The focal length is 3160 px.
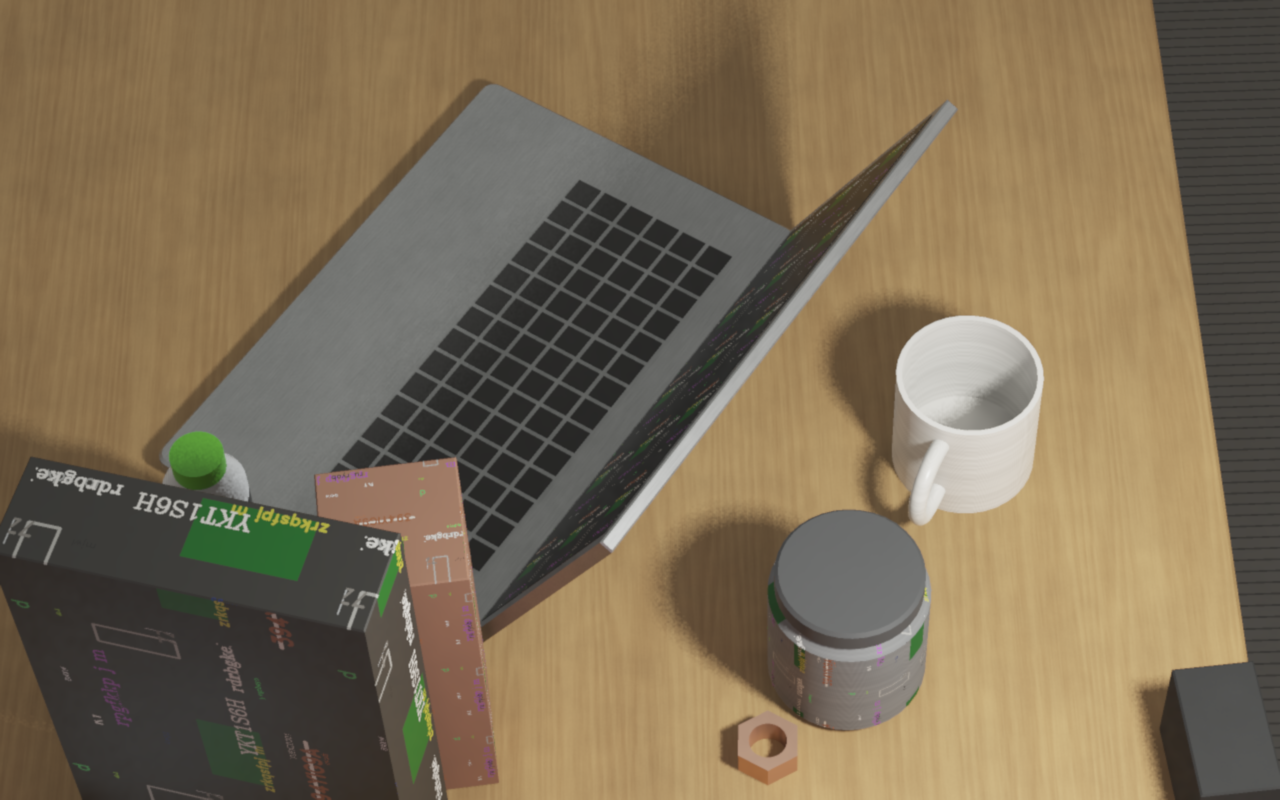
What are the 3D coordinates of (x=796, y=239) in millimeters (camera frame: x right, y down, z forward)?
(91, -94, 1842)

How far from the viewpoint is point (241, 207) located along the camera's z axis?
1.951 metres

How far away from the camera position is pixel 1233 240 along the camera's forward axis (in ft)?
10.050

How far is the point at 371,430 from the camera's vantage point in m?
1.836

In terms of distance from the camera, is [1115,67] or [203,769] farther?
[1115,67]

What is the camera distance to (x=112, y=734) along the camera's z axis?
159.4 centimetres

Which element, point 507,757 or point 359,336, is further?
point 359,336

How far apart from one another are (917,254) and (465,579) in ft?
1.581

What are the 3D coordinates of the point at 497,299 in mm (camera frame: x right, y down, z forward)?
(-85, -60, 1887)

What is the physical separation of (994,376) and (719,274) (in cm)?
18.3

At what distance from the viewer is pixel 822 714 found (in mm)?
1712

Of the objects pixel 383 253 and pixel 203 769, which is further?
pixel 383 253

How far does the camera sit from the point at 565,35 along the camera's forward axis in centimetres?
202.2

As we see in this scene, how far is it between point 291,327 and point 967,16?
48.4cm

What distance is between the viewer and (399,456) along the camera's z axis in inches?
71.86

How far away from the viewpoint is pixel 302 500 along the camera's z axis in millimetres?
1811

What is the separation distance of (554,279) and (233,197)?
21.6 cm
